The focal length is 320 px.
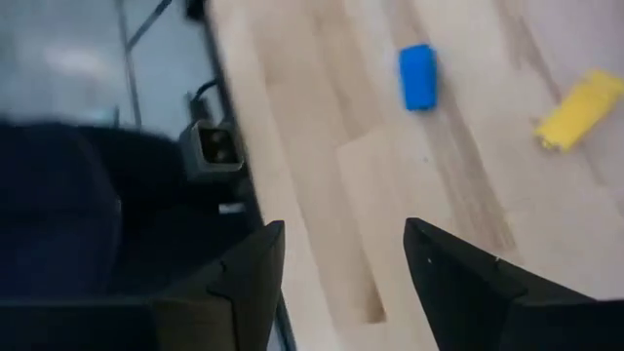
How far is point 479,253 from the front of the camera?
77 millimetres

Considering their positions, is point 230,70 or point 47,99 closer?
point 230,70

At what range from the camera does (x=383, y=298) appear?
22.3 centimetres

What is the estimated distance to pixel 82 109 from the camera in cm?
247.3

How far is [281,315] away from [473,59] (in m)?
0.246

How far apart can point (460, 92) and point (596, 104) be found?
6.8cm

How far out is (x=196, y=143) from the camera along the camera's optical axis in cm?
26.7

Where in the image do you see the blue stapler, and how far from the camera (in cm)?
(417, 75), 19.0 cm

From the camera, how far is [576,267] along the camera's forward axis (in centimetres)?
16.3

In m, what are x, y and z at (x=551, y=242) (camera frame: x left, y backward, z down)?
(-0.129, -0.169, 0.035)

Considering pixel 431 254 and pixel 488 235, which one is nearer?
pixel 431 254

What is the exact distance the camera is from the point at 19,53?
329.5 centimetres

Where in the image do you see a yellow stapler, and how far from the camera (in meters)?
(579, 110), 0.148 meters

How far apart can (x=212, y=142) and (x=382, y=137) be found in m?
0.148

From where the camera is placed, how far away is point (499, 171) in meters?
0.183

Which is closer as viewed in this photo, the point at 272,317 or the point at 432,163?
the point at 272,317

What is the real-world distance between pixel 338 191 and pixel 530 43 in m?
0.151

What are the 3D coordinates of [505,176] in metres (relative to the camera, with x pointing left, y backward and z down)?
(-0.111, -0.182, 0.000)

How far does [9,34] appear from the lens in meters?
3.432
